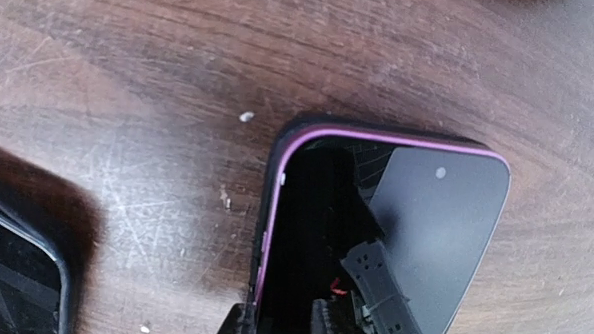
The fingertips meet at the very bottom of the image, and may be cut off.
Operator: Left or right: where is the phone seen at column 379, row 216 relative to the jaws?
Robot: right
